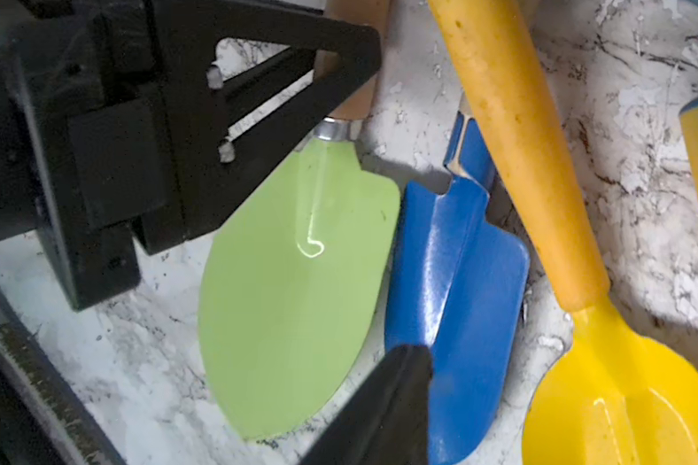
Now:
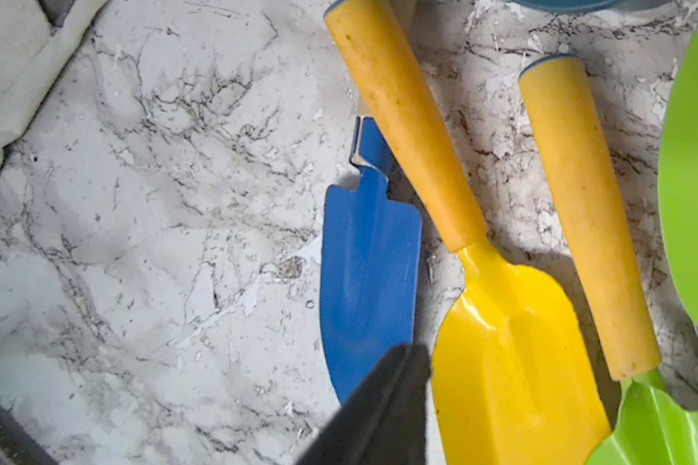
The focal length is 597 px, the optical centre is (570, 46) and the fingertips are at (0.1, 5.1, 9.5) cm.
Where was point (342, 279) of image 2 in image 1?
[417, 292]
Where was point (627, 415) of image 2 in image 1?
out of view
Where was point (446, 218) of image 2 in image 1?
[566, 272]
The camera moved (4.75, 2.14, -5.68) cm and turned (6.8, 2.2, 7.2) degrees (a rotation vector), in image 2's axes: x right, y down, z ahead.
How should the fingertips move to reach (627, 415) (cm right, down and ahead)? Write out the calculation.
In image 1: out of view, so can't triangulate
Estimated depth ≈ 18.5 cm
Right of the camera ≈ 1.8 cm
Down from the camera ≈ 10.7 cm
From the fingertips = (right, down, depth) − fingertips = (1.8, 10.7, 18.5) − (0.1, 5.1, 9.5) = (1.7, 5.6, 9.0) cm
Between the fingers? no
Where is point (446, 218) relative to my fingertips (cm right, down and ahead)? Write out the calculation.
In image 1: (566, 272)
Lens distortion: small
Corrected for the turn = (566, 272) rotated by (-6.8, -2.2, -7.2) degrees = (577, 357)
Parallax in y = 357 − 218 = 139 px
Pixels from centre = 357 − 46 = 311 px
Depth = (focal length × move down − pixels from centre × move ahead) / parallax = (597 × 2.14 − 311 × (-5.68)) / 139 = (1277.58 − (-1766.48)) / 139 = 3044.06 / 139 = 21.9 cm
Right of the camera ≈ -4.6 cm
Down from the camera ≈ 5.9 cm
From the fingertips = (right, down, depth) − fingertips = (-4.6, 5.9, 21.9) − (0.1, 5.1, 9.5) = (-4.7, 0.8, 12.4) cm
Between the fingers? no
